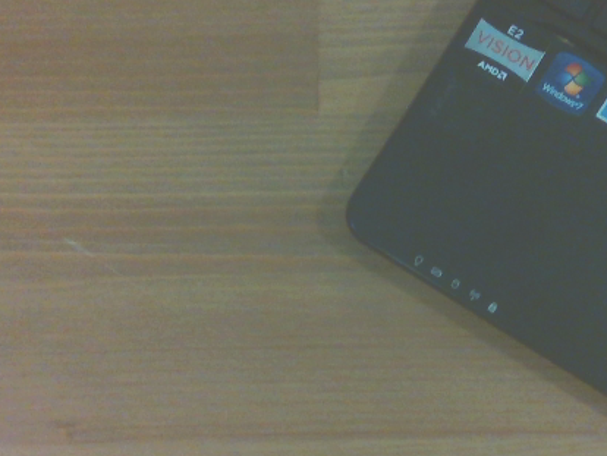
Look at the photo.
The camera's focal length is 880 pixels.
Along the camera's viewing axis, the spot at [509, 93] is 0.234 meters out.
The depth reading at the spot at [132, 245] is 0.252 meters.
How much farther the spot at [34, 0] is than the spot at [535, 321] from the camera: 0.044 meters.
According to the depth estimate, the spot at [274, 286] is 0.245 meters from the camera.
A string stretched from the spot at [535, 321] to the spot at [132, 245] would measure 0.112 meters.
